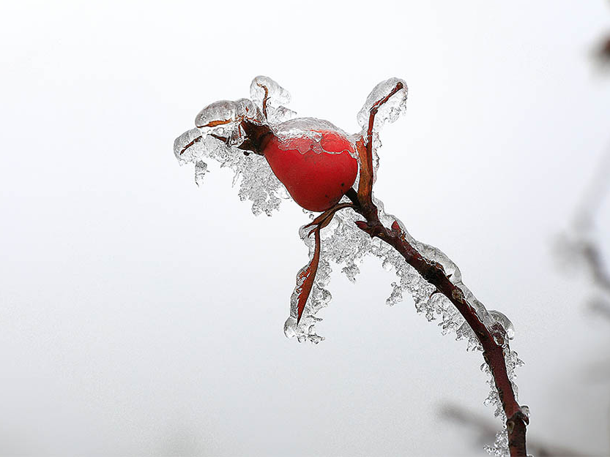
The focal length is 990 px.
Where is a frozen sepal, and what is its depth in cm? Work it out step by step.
Pixel: (225, 114)
Endpoints: (195, 120), (255, 107)
Size in pixels = sqrt((255 - 195)^2 + (120 - 107)^2) = 61 px
True size: about 1.1 cm
Depth = focal length * true size / size in pixels = 990 * 1.1 / 61 = 17.9 cm
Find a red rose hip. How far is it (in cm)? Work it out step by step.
Pixel: (313, 166)
Endpoints: (264, 146), (352, 183)
Size in pixels = sqrt((352 - 264)^2 + (183 - 146)^2) = 95 px
True size: about 1.7 cm
Depth = focal length * true size / size in pixels = 990 * 1.7 / 95 = 17.7 cm
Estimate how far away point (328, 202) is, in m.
0.175
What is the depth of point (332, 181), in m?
0.172
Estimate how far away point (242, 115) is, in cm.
17.7
